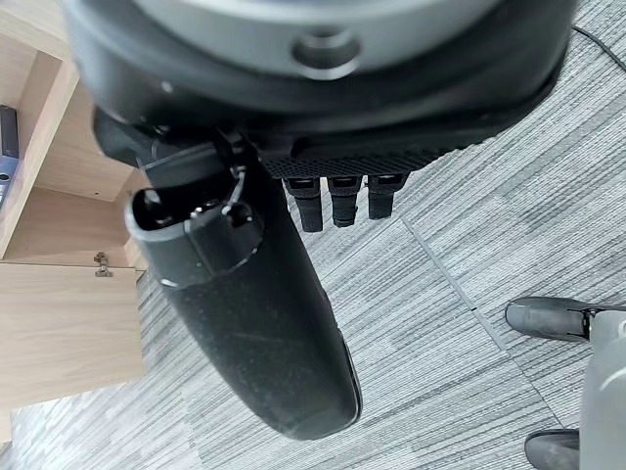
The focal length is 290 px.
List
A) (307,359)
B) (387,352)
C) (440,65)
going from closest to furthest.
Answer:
(440,65) < (307,359) < (387,352)

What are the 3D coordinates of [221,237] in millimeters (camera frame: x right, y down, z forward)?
(-17, -1, 56)

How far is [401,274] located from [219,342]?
588 mm

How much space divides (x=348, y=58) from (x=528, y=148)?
0.629 metres

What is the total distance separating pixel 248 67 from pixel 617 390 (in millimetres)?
321

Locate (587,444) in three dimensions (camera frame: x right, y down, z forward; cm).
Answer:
(20.7, 15.0, 21.7)

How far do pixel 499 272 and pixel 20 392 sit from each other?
1182 millimetres

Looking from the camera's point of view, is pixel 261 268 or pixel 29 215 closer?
pixel 261 268

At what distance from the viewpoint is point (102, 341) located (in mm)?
963

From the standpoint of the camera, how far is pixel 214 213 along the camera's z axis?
0.180 ft

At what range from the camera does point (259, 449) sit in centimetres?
78.1

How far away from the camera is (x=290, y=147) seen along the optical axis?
0.060m

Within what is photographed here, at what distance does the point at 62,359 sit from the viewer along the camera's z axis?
0.865 m

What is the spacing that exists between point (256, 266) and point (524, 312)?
0.581 metres

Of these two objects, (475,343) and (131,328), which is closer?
(475,343)

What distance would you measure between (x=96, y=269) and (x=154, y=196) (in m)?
1.209

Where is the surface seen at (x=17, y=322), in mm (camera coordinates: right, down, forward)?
(-818, 215, 809)

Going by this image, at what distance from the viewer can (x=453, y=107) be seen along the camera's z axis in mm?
49

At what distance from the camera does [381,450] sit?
0.609m

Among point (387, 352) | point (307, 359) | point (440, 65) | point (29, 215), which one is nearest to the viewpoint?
point (440, 65)

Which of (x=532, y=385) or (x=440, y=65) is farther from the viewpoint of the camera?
(x=532, y=385)

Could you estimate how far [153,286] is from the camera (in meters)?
1.112

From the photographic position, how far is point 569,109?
49.8 cm
